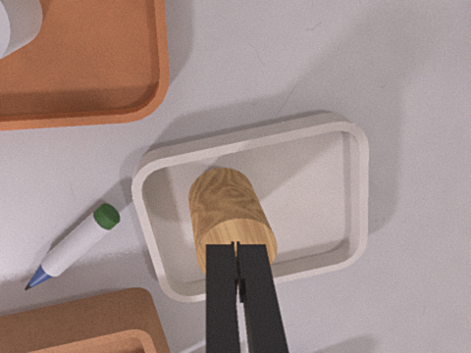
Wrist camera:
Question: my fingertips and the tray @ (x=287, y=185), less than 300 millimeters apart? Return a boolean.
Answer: true

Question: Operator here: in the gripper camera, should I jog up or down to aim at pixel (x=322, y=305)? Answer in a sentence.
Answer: For the fingers to point right at pixel (x=322, y=305), the wrist-cam view says move down.

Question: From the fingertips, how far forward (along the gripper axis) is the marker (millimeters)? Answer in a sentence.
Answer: Measured along the approach axis, the fingertips are short of the marker by 97 millimeters.

